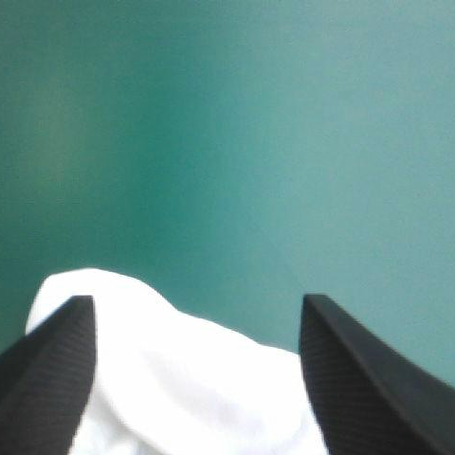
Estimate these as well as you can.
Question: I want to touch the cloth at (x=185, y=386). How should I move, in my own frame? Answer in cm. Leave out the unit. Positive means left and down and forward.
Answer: (0.7, 9.7, 8.7)

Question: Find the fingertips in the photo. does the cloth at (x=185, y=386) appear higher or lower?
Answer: lower

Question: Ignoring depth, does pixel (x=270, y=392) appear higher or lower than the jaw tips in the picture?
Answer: lower

